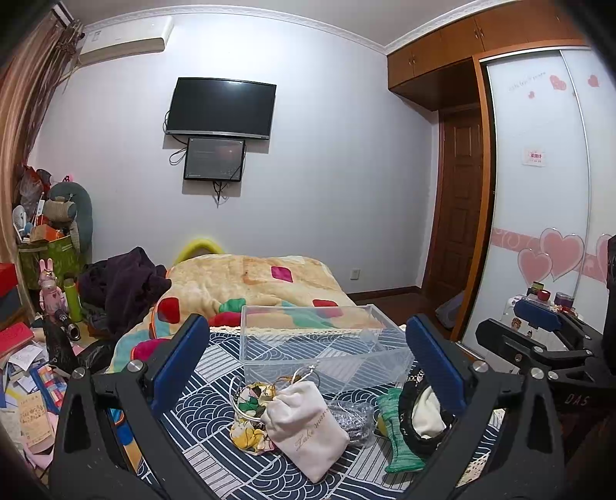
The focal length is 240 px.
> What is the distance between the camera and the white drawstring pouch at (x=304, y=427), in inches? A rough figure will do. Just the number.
8
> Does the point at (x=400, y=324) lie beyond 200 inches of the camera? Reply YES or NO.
NO.
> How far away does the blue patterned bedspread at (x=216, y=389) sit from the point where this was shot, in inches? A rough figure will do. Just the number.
11
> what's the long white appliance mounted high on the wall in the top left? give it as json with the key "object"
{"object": "air conditioner"}
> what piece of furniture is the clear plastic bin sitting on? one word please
bed
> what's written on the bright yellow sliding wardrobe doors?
the sliding wardrobe doors are actually white with pink hearts and a pink band, not bright yellow.
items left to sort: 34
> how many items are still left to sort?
there are 34 items left to sort.
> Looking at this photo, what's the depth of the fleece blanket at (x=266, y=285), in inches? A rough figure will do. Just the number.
32
